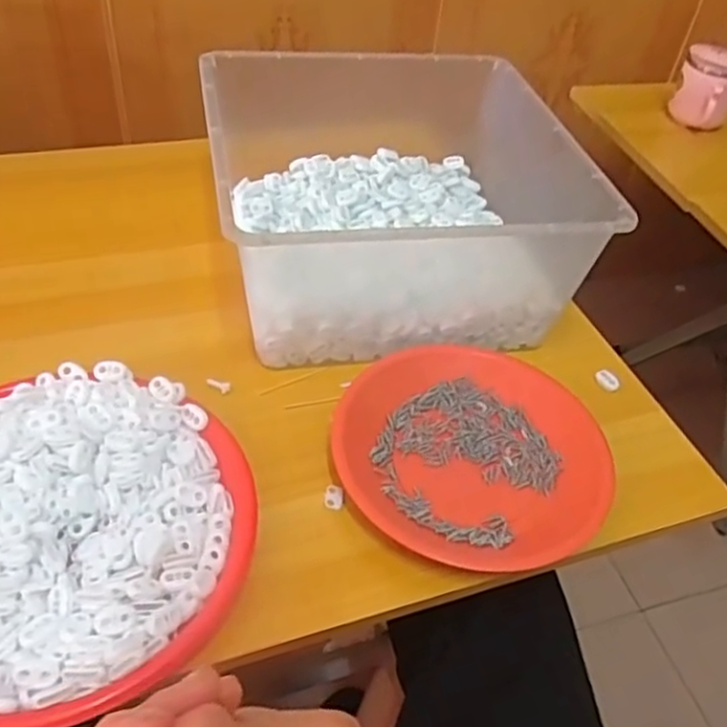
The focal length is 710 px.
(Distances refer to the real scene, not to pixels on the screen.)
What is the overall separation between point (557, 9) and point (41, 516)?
0.948 meters

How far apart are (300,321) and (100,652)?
0.260m

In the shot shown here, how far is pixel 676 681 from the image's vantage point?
0.923 m

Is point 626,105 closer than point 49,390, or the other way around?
point 49,390

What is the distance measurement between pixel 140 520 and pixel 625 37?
102.1cm

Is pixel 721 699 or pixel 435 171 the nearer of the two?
pixel 435 171

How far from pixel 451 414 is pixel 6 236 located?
1.364ft

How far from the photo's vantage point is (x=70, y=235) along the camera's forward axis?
0.644 m

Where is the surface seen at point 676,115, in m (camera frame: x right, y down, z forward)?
(0.395, -0.313, 0.901)

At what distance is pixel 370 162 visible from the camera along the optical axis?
707 millimetres

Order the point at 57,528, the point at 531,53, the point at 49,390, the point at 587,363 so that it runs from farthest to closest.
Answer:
1. the point at 531,53
2. the point at 587,363
3. the point at 49,390
4. the point at 57,528

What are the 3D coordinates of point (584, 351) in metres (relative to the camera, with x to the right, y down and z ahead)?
(0.192, -0.010, 0.621)

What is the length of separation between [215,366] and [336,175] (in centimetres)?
23.9

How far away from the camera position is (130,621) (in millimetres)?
396

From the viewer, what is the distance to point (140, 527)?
44.2 centimetres

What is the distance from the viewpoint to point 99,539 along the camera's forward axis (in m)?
0.433

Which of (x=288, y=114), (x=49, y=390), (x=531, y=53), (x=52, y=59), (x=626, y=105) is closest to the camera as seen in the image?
(x=49, y=390)

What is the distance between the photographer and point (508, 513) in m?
0.493

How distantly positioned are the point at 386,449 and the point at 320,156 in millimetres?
330

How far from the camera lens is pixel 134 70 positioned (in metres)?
0.897

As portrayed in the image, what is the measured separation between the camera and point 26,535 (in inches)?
16.32

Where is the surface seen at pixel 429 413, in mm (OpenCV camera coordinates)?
(50, 39, 549)

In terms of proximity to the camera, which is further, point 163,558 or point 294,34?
point 294,34
